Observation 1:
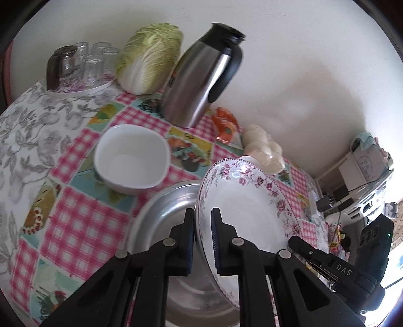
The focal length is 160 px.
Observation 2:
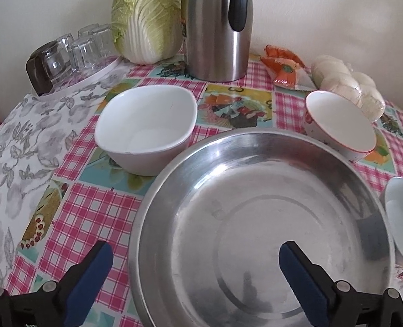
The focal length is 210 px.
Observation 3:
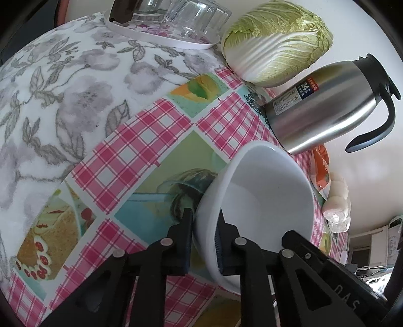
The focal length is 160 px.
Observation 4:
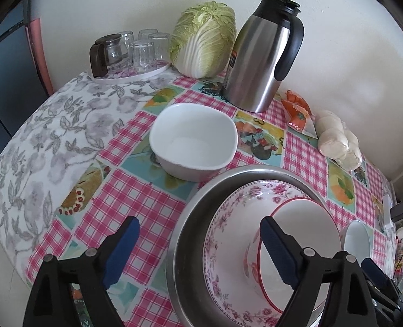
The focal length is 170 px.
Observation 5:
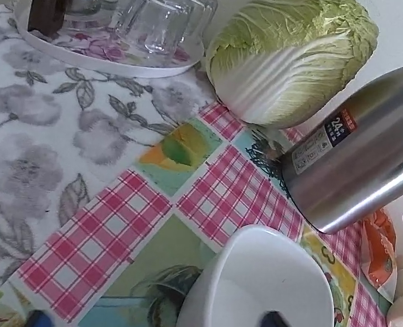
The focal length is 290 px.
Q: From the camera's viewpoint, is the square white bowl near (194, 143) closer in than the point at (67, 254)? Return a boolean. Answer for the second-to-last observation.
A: False
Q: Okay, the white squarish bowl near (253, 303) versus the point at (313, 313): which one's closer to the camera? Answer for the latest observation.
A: The point at (313, 313)
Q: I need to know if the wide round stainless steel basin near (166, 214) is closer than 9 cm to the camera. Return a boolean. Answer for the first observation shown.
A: False
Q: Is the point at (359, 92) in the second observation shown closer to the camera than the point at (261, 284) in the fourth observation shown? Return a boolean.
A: False
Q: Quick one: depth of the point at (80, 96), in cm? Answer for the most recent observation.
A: 25.5 cm
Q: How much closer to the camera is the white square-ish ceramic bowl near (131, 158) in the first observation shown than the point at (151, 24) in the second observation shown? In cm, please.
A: 4.8 cm
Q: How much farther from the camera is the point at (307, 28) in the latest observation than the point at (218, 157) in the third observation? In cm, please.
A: 7.3 cm
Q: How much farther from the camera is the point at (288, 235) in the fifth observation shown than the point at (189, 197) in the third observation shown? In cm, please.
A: 14.6 cm
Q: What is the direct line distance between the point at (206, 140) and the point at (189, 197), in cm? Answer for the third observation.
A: 6.5 cm
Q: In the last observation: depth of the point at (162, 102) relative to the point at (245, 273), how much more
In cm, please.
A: 10.6 cm
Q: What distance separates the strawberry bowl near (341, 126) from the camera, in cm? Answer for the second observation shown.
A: 26.0 cm
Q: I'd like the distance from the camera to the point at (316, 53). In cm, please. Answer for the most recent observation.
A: 25.3 cm
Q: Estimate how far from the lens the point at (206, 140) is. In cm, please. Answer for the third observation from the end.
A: 16.4 cm
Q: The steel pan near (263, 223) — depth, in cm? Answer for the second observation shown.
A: 17.4 cm
